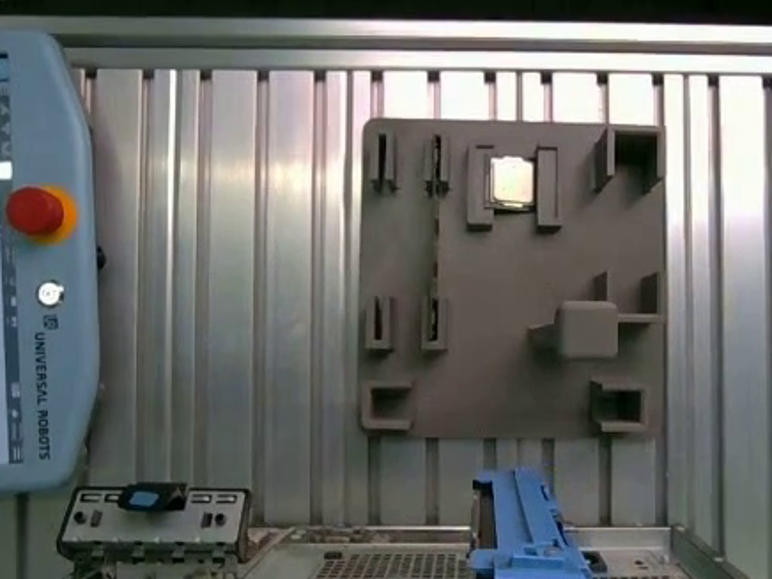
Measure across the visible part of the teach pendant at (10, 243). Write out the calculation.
True span ~ 29.1 cm
Endpoints: (10, 30), (10, 491)
Apparent span = 491 - 30 = 461 px
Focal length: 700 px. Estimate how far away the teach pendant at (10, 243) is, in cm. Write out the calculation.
Depth = focal length * true span / apparent span = 700 * 29.1 / 461 = 44.2 cm
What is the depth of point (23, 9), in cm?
128.6
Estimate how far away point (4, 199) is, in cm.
43.8
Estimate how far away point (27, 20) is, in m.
0.481
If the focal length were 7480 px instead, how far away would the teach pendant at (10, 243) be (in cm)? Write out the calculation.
Depth = focal length * true span / apparent span = 7480 * 29.1 / 461 = 472.2 cm
